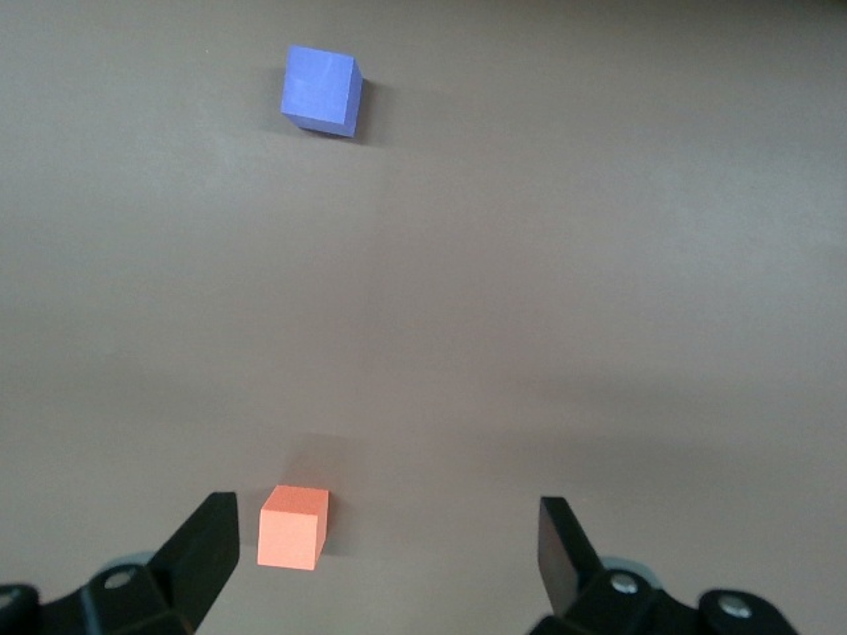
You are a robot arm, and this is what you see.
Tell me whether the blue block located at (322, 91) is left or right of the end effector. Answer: Easy: left.
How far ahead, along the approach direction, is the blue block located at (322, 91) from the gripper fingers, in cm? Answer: Still 32.8 centimeters.
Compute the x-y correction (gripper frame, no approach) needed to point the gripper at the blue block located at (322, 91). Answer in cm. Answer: It's 8.1 centimeters left and 23.0 centimeters up.
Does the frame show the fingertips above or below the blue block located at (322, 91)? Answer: In the frame, the fingertips are below the blue block located at (322, 91).
